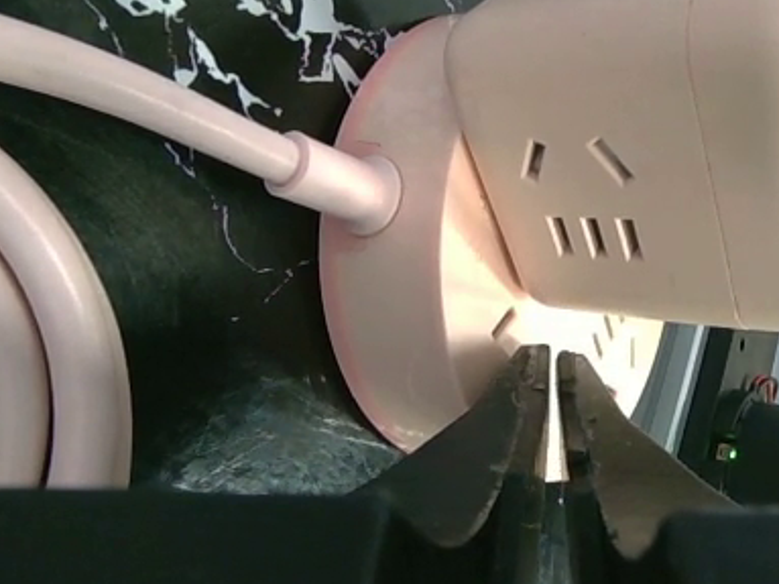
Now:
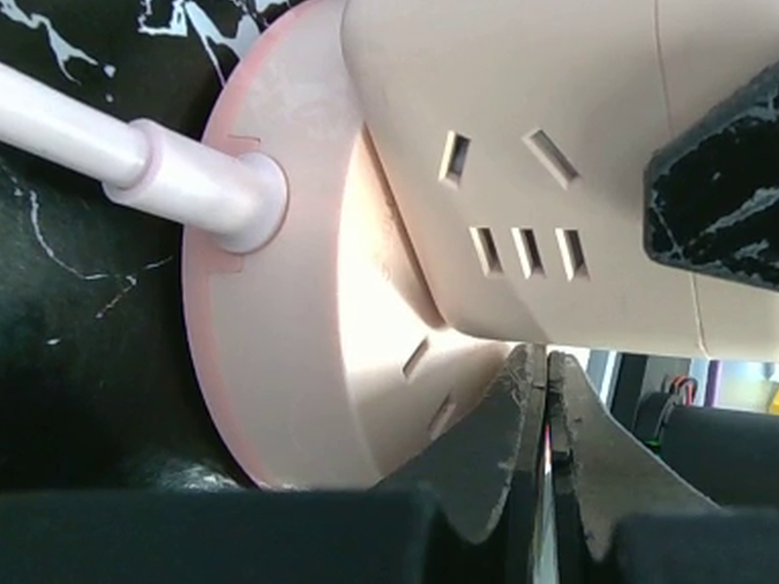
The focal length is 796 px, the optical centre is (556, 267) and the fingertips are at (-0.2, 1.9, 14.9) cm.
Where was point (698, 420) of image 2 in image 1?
[774, 417]
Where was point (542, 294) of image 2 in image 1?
[605, 272]
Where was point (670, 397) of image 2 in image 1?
[749, 395]
